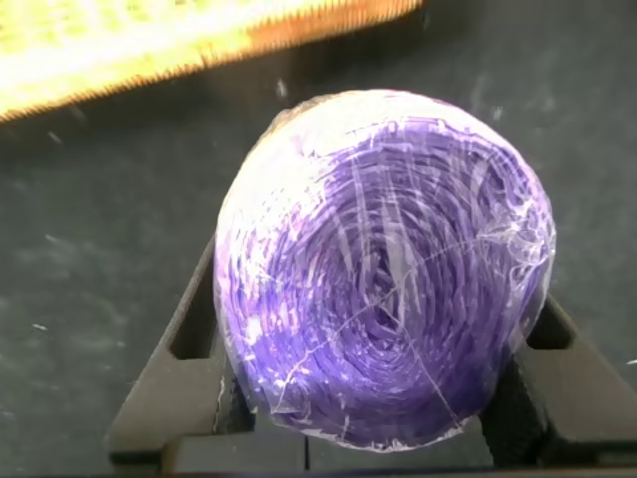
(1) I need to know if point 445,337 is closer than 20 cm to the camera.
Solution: yes
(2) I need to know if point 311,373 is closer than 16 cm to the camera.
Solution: yes
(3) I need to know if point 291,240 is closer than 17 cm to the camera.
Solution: yes
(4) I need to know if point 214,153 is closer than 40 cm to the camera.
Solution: yes
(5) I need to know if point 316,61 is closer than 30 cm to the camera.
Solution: yes
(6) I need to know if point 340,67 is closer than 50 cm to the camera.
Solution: yes
